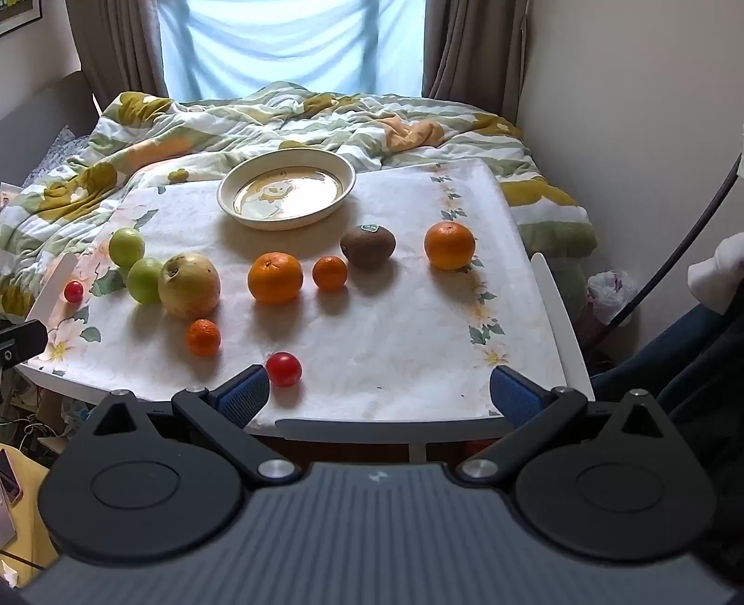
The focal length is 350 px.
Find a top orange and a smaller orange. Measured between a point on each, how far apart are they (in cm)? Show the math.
Top orange: at (448, 242), depth: about 36.8 cm
Smaller orange: at (329, 272), depth: about 35.1 cm
Difference across the image: about 12.9 cm
Depth difference = 36.8 - 35.1 = 1.7 cm
Straight-line distance = sqrt(difference across the image^2 + depth difference^2) = sqrt(12.9^2 + 1.7^2) = 13.0 cm
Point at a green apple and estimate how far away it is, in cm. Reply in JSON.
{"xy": [143, 276], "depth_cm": 31.9}
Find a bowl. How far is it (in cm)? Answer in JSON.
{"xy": [282, 190], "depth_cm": 48.5}
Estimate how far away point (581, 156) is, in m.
0.89
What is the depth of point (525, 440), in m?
0.06
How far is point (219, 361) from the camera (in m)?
0.30
